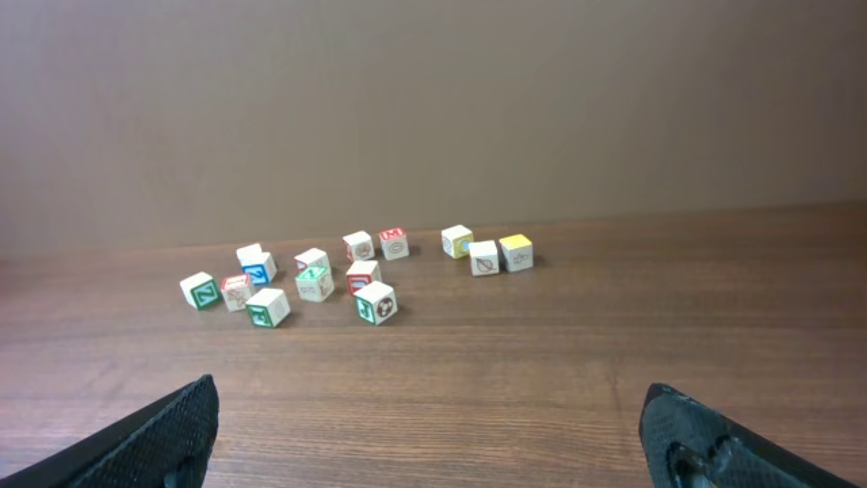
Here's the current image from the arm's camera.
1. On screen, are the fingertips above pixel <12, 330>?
No.
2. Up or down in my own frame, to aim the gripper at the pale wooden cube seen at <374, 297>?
Down.
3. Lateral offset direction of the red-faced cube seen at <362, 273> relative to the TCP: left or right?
Left.
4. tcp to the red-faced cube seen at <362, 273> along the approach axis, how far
14.1 inches.
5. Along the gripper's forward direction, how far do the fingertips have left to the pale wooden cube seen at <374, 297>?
12.1 inches.
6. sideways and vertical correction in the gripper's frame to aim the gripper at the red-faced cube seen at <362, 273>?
Left: 3.0 inches, down: 6.4 inches.
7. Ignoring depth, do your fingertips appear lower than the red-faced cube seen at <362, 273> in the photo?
Yes.
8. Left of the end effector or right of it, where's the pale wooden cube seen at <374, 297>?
Left.
